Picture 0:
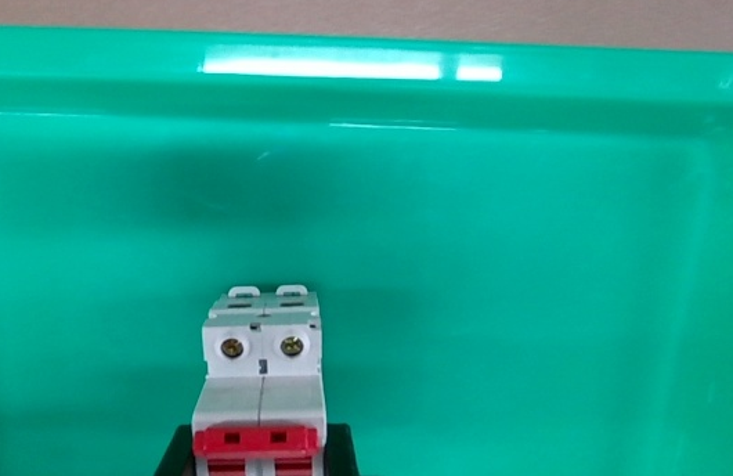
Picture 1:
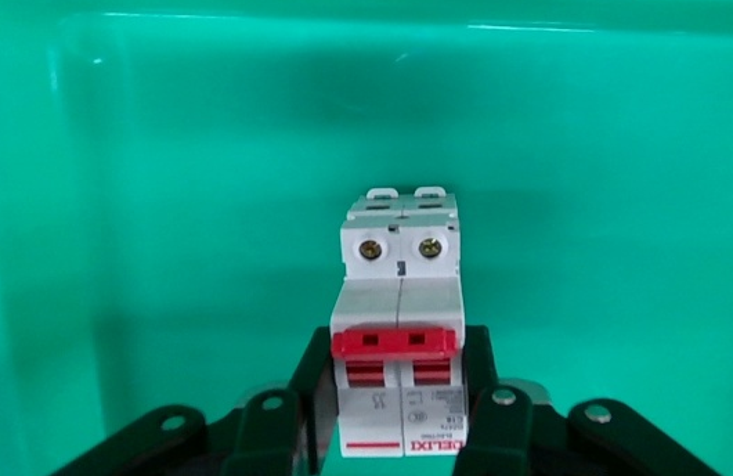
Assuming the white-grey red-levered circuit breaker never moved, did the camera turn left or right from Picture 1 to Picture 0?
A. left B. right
B.
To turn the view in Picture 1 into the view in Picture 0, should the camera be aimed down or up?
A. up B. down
A.
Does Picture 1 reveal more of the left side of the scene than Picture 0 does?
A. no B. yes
B.
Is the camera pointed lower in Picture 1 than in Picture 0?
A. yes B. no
A.
